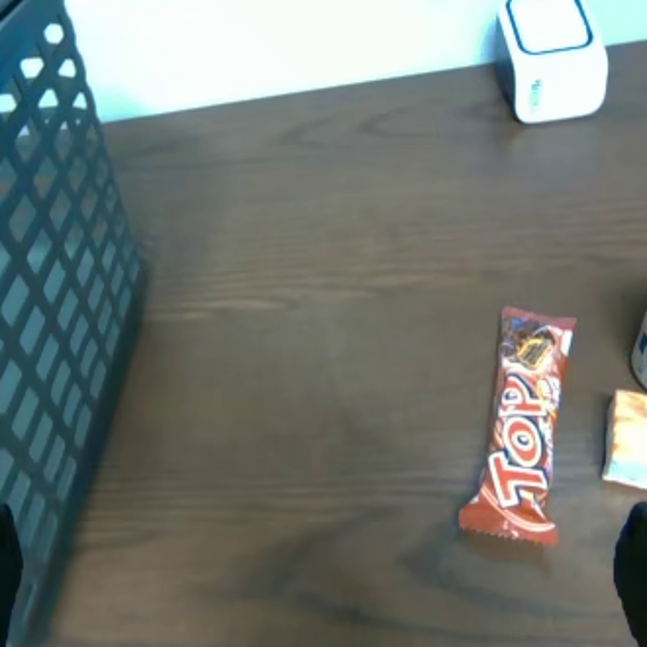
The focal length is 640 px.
The red TOP candy bar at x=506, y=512 is located thirty centimetres from the end effector's fingertips.
